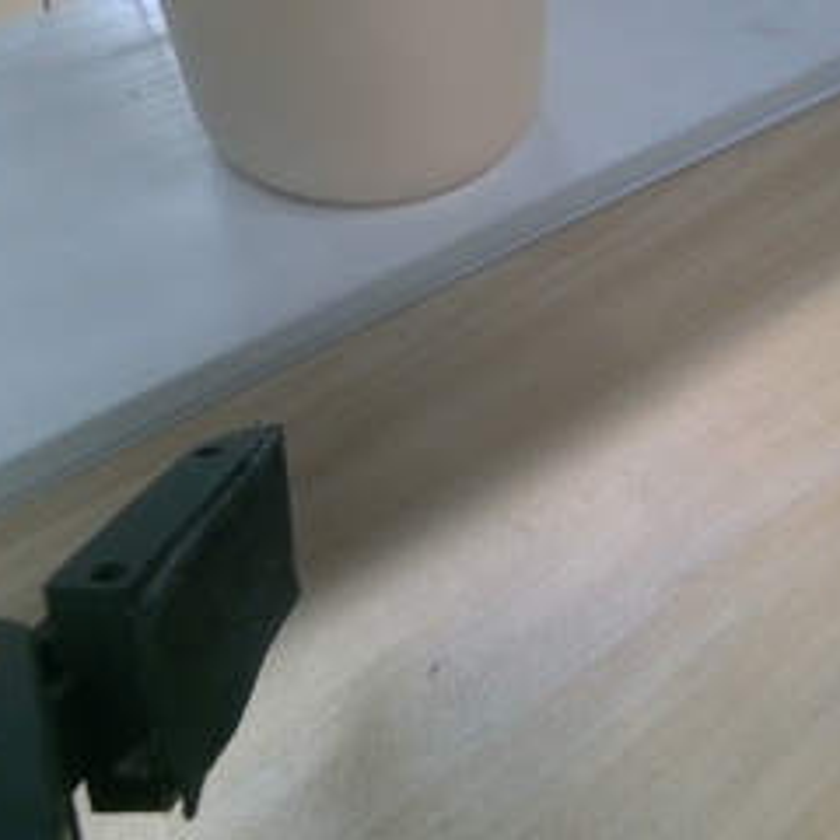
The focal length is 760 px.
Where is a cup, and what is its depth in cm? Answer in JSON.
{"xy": [358, 89], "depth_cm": 15.3}
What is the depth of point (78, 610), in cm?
6.4
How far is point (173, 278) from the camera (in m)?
0.16
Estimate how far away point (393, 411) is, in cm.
16.3
